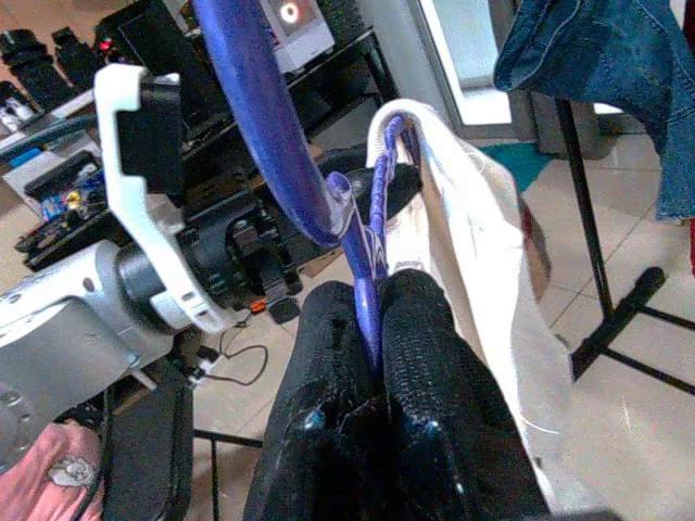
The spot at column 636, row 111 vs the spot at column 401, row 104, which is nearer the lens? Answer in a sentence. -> In the depth comparison of the spot at column 636, row 111 and the spot at column 401, row 104, the closer one is the spot at column 401, row 104.
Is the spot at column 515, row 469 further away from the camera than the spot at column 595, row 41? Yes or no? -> No
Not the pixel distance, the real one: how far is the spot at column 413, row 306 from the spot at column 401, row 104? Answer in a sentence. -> Measured point to point, the spot at column 413, row 306 and the spot at column 401, row 104 are 12.7 centimeters apart.
